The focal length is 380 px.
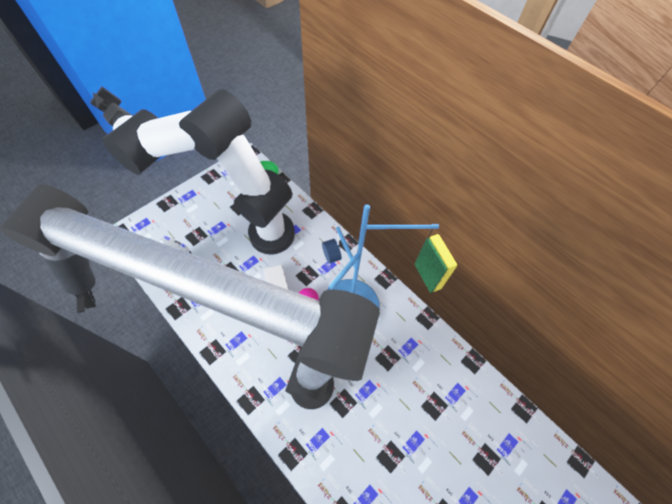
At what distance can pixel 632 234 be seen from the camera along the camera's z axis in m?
0.718

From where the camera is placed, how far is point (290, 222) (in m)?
1.081

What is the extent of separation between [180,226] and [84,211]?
18.46 inches

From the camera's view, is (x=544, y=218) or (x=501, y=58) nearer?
(x=501, y=58)

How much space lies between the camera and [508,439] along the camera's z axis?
86.1cm

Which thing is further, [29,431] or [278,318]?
[29,431]

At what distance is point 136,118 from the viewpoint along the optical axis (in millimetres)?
830

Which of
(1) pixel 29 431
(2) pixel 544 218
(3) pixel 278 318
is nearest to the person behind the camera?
(3) pixel 278 318

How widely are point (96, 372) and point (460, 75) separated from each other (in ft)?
4.118

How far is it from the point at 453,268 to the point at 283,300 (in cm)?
31.5

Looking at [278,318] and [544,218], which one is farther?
[544,218]

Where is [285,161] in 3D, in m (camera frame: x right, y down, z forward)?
(-0.315, -0.572, 2.402)

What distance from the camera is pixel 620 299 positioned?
0.830 m

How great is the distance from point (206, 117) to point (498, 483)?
98.0 centimetres

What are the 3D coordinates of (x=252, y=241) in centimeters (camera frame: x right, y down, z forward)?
(-22.8, -2.8, 105.0)

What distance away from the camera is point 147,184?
2.289 m

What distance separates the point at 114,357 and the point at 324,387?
0.999 metres

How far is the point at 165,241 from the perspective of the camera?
0.941 m

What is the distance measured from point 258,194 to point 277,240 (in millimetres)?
195

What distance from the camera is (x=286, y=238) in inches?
41.61

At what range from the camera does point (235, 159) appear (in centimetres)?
82.0

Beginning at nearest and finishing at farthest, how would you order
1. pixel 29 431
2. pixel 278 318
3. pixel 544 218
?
pixel 278 318, pixel 29 431, pixel 544 218

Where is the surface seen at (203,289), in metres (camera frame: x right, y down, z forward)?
(-0.170, 0.048, 0.495)
